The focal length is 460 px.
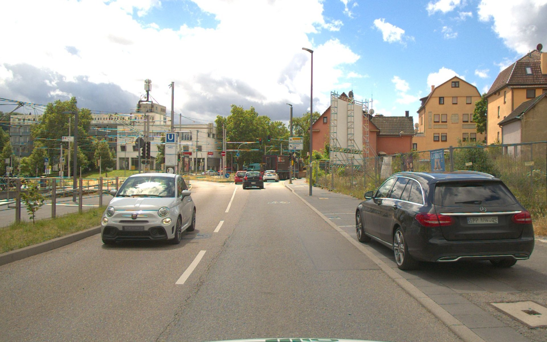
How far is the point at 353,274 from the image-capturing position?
22.7 feet

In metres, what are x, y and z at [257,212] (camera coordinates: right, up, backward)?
(-0.82, -1.67, -18.29)

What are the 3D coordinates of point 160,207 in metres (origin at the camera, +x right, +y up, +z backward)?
(-2.54, -0.81, -9.91)

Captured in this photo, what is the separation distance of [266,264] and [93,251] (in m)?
3.72

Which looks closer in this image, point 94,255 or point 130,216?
point 94,255

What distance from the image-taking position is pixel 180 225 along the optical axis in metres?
10.1

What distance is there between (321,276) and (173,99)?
43.2 m

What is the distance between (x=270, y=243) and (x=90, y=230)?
15.7 ft

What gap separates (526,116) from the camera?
1352 inches

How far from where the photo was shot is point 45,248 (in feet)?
28.8

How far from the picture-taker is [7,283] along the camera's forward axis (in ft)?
20.8

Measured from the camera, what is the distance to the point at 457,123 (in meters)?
79.9

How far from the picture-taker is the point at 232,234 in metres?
12.0

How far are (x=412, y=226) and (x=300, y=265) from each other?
215cm

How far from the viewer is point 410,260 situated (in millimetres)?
6829

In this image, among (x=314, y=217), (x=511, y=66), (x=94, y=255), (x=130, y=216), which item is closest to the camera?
(x=94, y=255)

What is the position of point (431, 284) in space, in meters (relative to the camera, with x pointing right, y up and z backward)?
(2.07, -1.48, -6.18)

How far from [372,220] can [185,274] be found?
12.5 feet

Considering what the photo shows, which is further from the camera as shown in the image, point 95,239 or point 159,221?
point 95,239

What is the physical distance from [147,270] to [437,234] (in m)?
4.39

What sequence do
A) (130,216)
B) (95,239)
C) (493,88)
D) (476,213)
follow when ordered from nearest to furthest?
(476,213), (130,216), (95,239), (493,88)

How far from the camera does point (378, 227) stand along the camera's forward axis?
853 cm

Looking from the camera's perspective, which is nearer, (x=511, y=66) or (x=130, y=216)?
(x=130, y=216)
